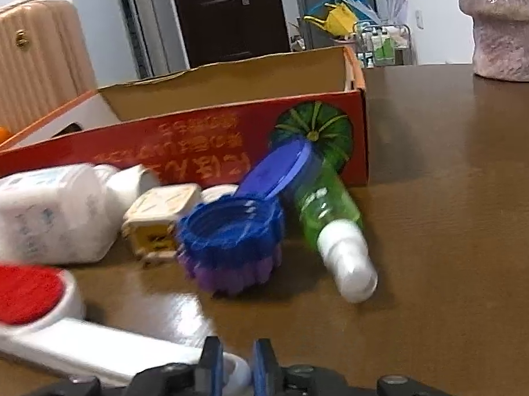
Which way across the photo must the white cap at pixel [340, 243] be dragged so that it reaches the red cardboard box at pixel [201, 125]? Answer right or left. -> left
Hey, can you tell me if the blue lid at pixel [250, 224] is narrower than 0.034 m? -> No
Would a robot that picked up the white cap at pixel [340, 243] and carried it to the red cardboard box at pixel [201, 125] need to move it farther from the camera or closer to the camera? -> farther
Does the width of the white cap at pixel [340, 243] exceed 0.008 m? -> Yes
